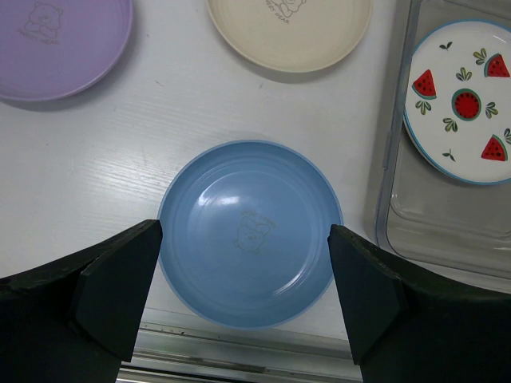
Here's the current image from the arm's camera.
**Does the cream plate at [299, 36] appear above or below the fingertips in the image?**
above

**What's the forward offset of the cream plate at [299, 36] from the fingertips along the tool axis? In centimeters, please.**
30.3

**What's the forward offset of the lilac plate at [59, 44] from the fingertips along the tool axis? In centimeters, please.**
25.5

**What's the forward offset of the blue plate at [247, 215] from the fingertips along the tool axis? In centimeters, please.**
12.2

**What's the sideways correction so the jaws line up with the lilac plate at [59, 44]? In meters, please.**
left 0.209

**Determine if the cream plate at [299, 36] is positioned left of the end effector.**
nope

